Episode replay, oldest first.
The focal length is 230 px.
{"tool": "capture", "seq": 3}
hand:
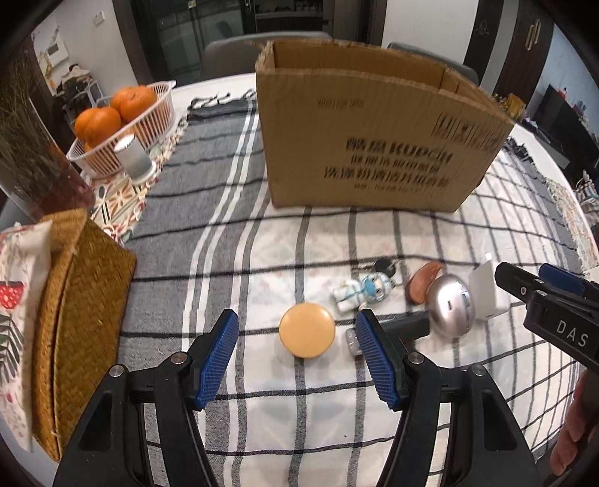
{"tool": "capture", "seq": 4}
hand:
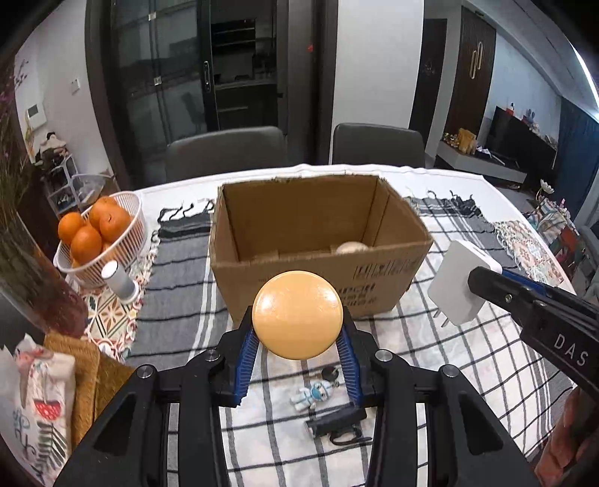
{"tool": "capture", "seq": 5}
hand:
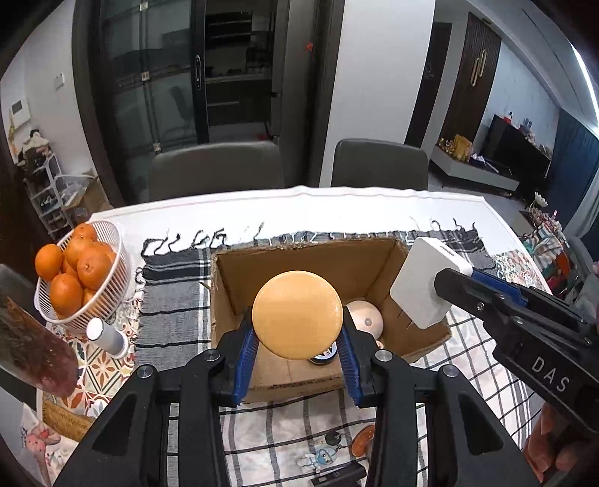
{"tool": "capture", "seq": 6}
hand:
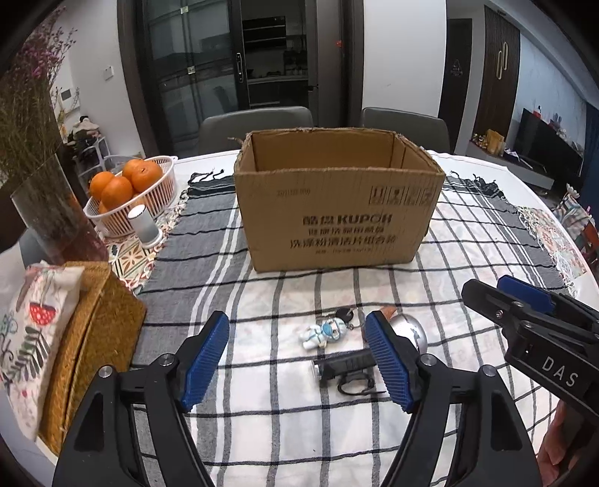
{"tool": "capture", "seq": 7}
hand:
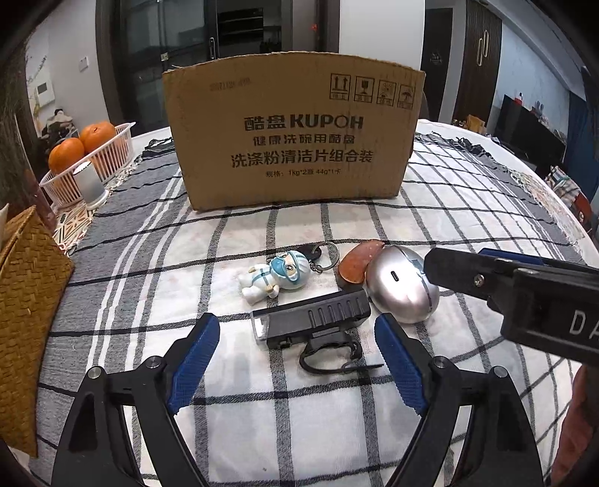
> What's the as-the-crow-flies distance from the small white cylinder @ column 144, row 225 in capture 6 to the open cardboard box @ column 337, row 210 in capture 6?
My estimate is 32 cm.
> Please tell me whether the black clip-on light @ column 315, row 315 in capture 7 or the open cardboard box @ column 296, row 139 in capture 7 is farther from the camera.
The open cardboard box is farther.
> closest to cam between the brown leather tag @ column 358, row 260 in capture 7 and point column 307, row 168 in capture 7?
Going with the brown leather tag @ column 358, row 260 in capture 7.
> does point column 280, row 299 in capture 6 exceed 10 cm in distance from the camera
Yes.
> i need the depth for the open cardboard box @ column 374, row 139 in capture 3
That's 16 cm.
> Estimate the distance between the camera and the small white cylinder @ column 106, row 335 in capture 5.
Roughly 24 cm.
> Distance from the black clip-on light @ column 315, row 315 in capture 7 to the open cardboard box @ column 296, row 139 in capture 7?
The distance is about 14 cm.
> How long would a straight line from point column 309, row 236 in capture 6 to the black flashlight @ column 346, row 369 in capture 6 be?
It's about 15 cm.
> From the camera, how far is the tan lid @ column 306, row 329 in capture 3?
Somewhere near 15 cm.
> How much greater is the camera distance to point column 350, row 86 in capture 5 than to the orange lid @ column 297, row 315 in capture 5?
The gap is 94 cm.
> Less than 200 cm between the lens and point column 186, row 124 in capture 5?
Yes.
